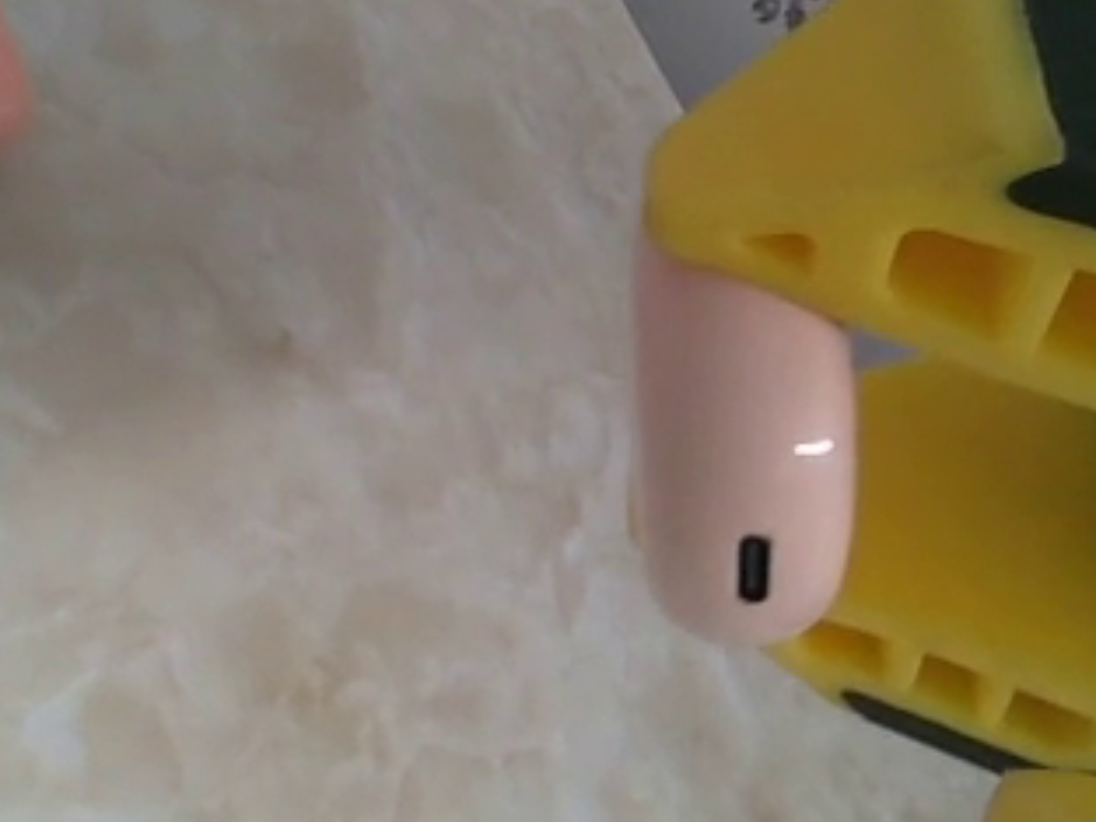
[request] For this image, determine the depth of the pale salmon-pink charging case at 747,407.
[reply] 12.5 cm
[request] gripper aperture needed for the pale salmon-pink charging case at 747,407?
[reply] 1.9 cm
